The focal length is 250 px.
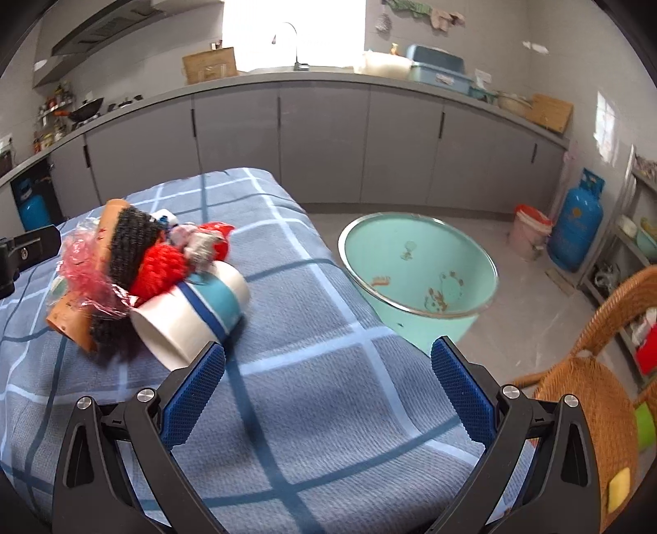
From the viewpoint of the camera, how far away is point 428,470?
116 millimetres

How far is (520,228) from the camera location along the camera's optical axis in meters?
1.111

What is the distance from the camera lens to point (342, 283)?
0.254 m

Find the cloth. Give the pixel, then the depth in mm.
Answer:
(329, 411), 159 mm

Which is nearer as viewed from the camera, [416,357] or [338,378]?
[338,378]

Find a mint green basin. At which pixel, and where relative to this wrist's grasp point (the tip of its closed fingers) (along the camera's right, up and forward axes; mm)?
[419,267], offset (166, 40, 300)

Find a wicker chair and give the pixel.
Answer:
[591, 390]

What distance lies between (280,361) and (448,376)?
128mm

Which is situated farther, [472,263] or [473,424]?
[472,263]

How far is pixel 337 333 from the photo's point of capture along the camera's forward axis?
0.205 metres

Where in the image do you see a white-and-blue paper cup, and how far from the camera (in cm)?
[193,316], 15.1 cm

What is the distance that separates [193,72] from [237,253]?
5.307 feet

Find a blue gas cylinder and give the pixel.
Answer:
[575, 230]

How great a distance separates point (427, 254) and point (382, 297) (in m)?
0.213

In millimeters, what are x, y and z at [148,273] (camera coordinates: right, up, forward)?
(-126, -3, 149)

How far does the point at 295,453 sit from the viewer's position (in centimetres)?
13.5

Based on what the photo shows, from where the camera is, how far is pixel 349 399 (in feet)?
0.549

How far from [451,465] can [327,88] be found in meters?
1.274

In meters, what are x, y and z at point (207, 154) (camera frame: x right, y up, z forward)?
(-0.591, 0.583, 1.091)

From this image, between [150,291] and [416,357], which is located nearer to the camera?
[150,291]

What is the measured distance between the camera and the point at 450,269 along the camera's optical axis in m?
0.391

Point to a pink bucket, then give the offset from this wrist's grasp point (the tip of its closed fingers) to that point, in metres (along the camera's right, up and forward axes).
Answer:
(530, 232), offset (1.137, 0.241, 0.927)

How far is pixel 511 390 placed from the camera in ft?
0.201
